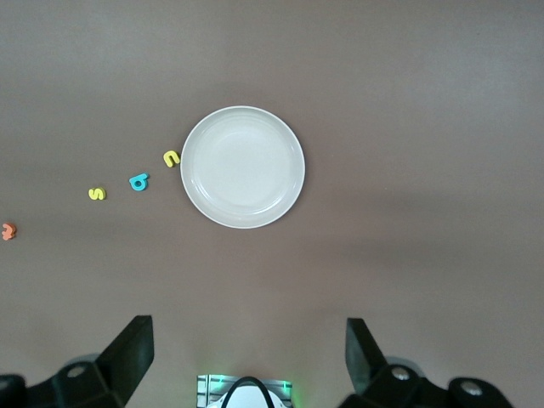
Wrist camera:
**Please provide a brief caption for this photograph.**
Robot gripper above a tabletop scene

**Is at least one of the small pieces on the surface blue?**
Yes, one of the small pieces is blue.

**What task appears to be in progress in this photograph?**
The gripper appears to be positioned above a tabletop, possibly to pick up the small colourful pieces and place them on the round item.

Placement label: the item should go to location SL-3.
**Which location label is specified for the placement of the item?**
SL-3

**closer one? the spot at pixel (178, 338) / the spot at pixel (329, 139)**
The spot at pixel (329, 139)

